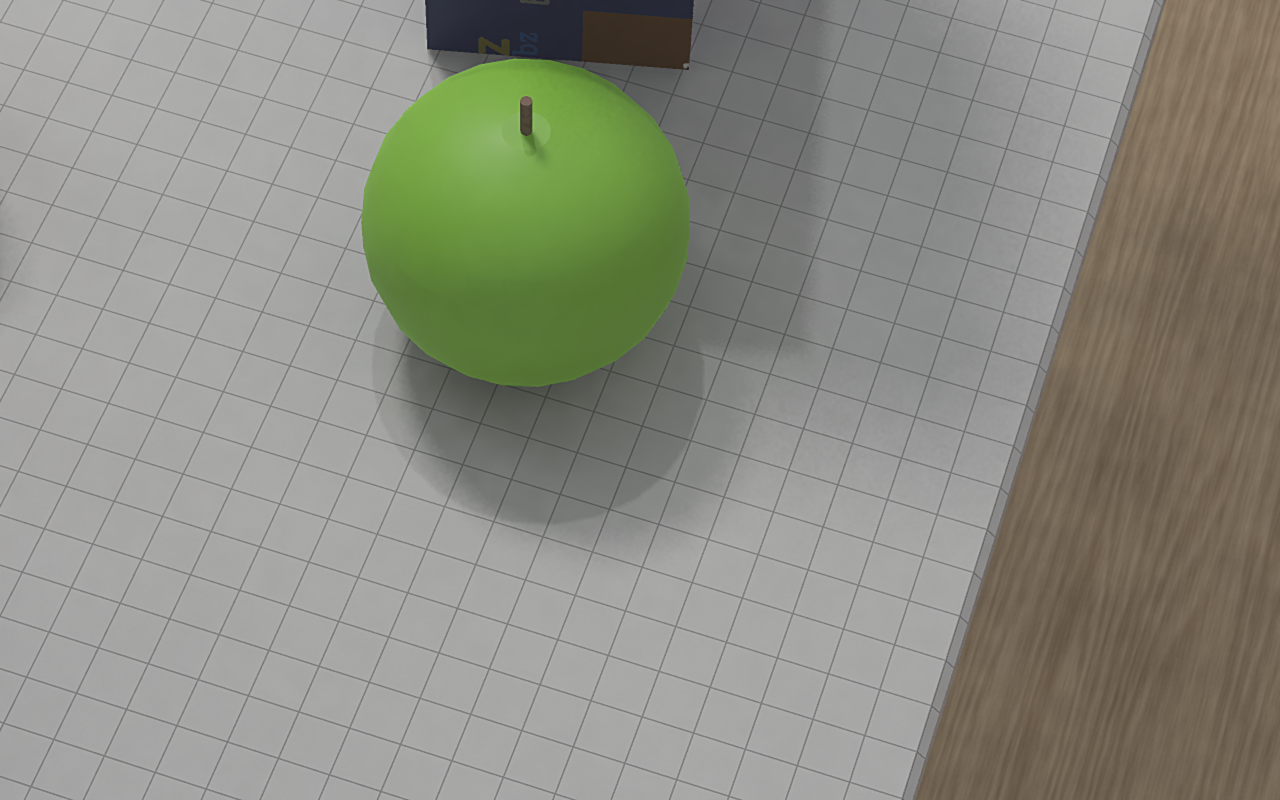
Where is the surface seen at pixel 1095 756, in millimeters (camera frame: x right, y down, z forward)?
(214, 168, 1445)

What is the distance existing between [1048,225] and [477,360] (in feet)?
0.479

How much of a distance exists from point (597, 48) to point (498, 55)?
24 millimetres

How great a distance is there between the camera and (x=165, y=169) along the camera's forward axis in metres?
0.712

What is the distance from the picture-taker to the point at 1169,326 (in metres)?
1.577

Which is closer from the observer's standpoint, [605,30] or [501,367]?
[501,367]

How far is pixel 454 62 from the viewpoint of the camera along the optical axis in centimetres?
73.2

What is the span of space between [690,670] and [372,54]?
0.589ft

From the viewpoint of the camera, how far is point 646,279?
2.121ft

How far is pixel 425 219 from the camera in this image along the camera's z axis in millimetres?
638

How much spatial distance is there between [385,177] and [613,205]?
0.050 m

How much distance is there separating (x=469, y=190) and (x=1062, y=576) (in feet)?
2.966

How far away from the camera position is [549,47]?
2.390 ft

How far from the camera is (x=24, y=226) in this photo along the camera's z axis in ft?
2.304

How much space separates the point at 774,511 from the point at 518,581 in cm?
5.8

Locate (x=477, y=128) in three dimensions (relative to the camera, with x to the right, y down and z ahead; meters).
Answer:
(-0.034, -0.057, 0.640)

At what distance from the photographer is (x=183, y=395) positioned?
2.228ft

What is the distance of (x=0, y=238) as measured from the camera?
2.298 ft

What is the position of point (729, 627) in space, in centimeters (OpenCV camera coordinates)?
(1.9, 4.8, 65.2)

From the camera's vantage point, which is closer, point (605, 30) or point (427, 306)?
point (427, 306)
